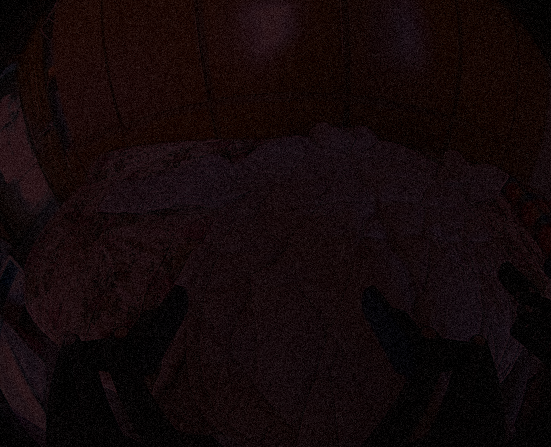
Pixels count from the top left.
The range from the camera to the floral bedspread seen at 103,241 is 33.9 cm.
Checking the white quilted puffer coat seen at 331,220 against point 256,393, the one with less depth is point 256,393.
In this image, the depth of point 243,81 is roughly 49.4 cm.
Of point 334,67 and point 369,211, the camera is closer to point 369,211.
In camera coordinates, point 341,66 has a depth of 43.6 cm.
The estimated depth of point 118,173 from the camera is 54.6 cm.
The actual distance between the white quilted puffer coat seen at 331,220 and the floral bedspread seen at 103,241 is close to 44.6 cm.
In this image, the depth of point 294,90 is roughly 50.8 cm.
